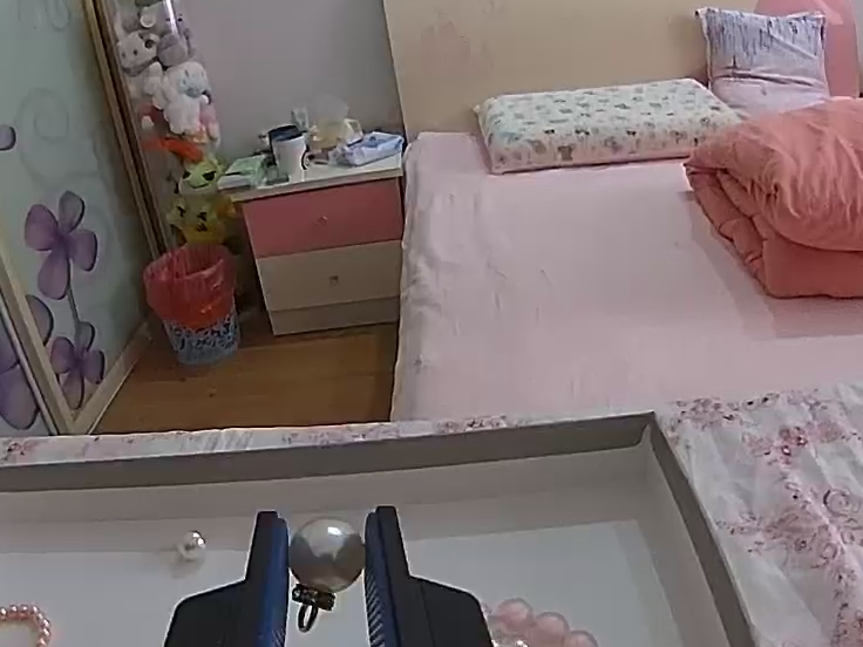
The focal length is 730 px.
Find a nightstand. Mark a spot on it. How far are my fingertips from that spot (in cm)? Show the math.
Where the fingertips would meet: at (333, 550), depth ≈ 12.9 cm
Nightstand: at (325, 237), depth ≈ 196.0 cm
Forward = object depth - fingertip depth = 196.0 - 12.9 = 183.1 cm
Right of the fingertips ≈ -0.7 cm
Down from the fingertips ≈ -34.6 cm
Straight-line distance = sqrt(forward^2 + right^2 + down^2) = sqrt(183.1^2 + (-0.7)^2 + (-34.6)^2) = 186.3 cm
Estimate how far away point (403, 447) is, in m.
0.292
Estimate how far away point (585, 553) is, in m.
0.256
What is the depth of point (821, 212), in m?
0.851
